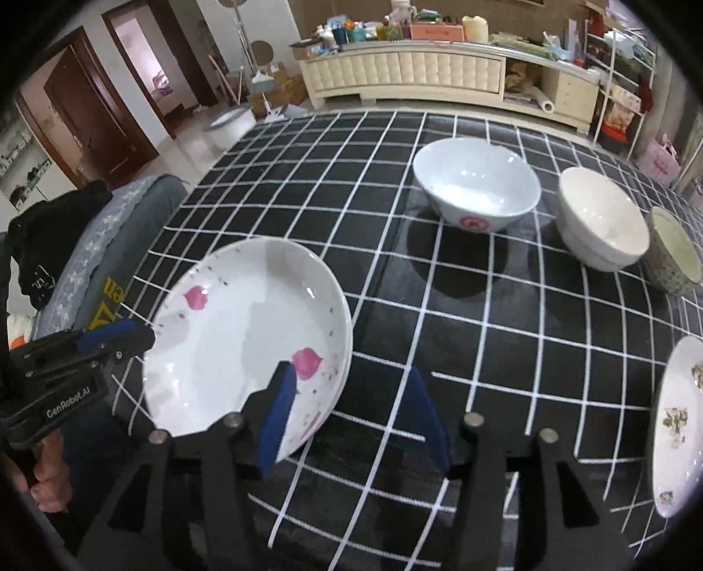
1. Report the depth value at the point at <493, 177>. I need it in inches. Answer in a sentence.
The camera sees the point at <493, 177> at a depth of 8.6 inches.
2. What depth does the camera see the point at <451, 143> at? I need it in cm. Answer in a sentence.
The point at <451, 143> lies at roughly 22.0 centimeters from the camera.
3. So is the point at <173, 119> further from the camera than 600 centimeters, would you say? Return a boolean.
false
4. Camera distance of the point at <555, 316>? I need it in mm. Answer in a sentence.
The point at <555, 316> lies at roughly 176 millimeters from the camera.
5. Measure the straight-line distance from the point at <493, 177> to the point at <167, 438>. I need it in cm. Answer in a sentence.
The 3D distance between the point at <493, 177> and the point at <167, 438> comes to 29.9 centimeters.
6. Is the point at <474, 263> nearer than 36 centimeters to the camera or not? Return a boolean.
true
